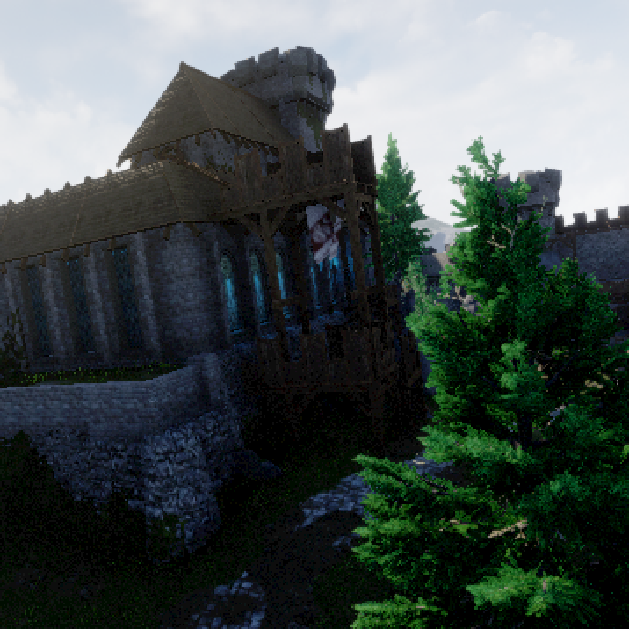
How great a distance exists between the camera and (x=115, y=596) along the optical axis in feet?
56.8

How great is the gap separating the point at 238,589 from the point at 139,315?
13.0 metres

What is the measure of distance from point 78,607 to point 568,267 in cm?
1757

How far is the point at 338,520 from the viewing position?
18479 millimetres

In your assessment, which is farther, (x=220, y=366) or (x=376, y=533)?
(x=220, y=366)

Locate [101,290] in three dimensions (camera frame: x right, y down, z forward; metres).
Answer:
(-10.14, -1.12, 25.38)

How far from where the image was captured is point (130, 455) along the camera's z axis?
65.4 feet

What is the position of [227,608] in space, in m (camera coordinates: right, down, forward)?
(-2.59, 8.61, 15.83)

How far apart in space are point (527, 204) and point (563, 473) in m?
60.0

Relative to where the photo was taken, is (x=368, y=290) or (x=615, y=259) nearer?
(x=368, y=290)

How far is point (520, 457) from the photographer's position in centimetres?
585

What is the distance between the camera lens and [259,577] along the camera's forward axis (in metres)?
16.7

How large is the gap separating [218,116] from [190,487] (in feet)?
77.7

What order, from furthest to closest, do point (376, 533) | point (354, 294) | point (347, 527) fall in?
point (354, 294), point (347, 527), point (376, 533)

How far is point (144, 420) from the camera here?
65.1 feet

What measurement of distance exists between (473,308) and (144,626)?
4994 centimetres

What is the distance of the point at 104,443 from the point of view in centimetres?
2060

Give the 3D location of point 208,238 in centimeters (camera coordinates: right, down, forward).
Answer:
(-498, -346, 2537)

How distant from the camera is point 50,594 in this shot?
17647 mm

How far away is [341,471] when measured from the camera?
21.5m

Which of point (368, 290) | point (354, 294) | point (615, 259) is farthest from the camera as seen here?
point (615, 259)

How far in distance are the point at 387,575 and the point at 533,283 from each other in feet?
15.0
